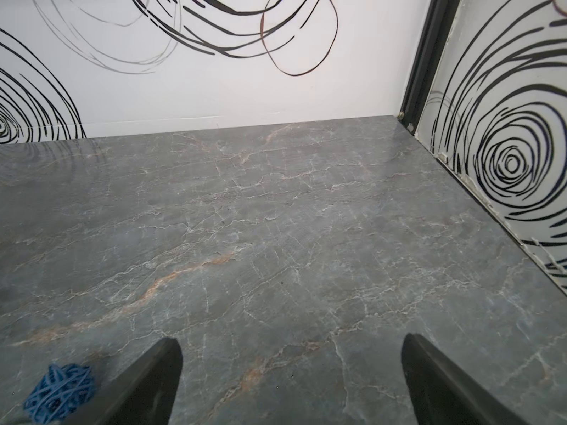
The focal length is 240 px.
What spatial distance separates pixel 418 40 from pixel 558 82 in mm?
221

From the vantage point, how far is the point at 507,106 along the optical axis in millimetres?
281

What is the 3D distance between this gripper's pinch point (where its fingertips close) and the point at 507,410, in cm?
6.5

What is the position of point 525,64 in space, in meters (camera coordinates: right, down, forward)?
(0.272, -0.155, 0.258)

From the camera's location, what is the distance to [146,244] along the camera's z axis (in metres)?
0.247

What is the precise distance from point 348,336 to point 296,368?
0.043 m

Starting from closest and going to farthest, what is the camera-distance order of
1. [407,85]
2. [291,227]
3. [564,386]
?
[564,386] < [291,227] < [407,85]

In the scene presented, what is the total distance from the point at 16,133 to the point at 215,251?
50.8cm

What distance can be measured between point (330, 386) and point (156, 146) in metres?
0.389

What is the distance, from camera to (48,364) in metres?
0.175

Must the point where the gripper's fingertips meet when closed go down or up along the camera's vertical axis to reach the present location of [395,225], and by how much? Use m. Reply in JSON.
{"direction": "up", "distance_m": 0.037}

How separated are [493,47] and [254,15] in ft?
1.082

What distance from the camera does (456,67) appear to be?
1.165ft

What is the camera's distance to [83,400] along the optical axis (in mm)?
150

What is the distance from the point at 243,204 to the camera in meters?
0.281

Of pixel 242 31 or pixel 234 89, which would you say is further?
pixel 234 89

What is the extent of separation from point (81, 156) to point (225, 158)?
230mm

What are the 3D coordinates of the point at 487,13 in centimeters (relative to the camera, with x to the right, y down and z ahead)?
(26.5, -24.0, 29.8)

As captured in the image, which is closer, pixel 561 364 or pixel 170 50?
pixel 561 364

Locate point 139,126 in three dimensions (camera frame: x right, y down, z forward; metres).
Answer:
(-0.270, -0.150, 0.455)

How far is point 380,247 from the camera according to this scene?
227 millimetres

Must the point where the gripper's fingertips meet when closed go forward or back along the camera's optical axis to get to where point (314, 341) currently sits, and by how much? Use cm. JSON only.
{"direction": "forward", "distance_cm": 7.8}

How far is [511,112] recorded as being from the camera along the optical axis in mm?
276

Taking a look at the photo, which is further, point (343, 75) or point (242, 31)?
point (343, 75)

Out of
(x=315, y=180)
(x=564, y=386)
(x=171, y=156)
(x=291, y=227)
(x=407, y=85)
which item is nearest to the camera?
(x=564, y=386)

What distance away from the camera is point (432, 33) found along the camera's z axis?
0.363m

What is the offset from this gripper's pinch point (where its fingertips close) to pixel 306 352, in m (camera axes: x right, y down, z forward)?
(0.012, 0.042, 0.074)
